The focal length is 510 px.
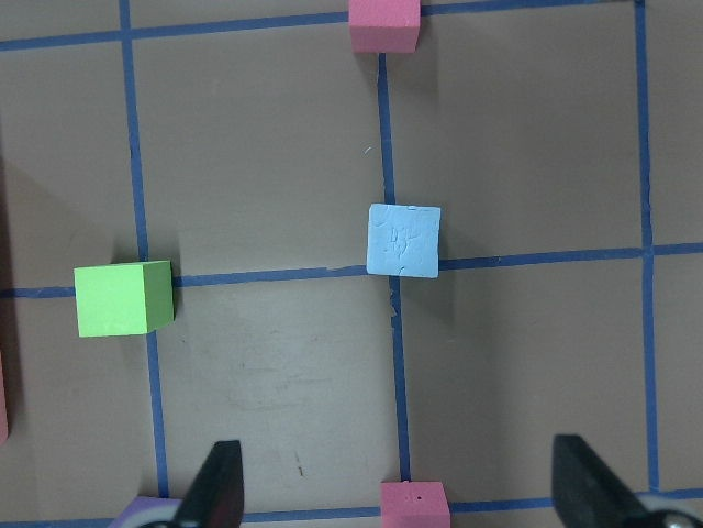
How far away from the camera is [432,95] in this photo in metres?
0.480

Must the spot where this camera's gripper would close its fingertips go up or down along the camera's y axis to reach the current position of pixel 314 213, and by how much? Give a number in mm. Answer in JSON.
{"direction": "up", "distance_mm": 106}

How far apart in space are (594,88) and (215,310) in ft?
1.370

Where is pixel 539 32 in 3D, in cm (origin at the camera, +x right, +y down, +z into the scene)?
(17.2, -21.5, 47.4)

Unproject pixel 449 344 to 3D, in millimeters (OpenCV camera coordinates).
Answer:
(90, 79, 491)

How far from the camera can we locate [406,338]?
0.492m

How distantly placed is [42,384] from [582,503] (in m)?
0.532

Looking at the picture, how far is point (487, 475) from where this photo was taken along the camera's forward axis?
0.496m

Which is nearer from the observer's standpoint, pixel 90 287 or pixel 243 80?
pixel 90 287

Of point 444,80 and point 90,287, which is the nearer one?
point 90,287

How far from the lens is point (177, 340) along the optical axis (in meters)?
0.498

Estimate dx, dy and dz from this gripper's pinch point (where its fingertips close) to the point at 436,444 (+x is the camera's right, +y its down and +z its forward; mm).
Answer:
(67, 119, 335)

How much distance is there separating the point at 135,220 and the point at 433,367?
32.2cm

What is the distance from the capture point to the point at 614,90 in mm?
475

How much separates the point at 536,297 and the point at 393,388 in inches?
6.41

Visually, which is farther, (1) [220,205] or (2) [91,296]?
(1) [220,205]

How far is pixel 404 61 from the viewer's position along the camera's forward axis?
18.85 inches

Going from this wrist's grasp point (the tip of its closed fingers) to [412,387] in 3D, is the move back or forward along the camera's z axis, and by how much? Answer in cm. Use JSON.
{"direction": "forward", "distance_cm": 33.3}

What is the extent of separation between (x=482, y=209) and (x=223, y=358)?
0.289 meters

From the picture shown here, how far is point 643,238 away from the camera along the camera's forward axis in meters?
0.480

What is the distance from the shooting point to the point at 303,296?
0.493 metres

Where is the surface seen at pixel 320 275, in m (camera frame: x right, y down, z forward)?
(-0.035, 0.012, 0.491)

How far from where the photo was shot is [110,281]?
0.436 metres

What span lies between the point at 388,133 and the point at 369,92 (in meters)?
0.042

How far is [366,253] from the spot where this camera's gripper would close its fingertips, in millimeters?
335
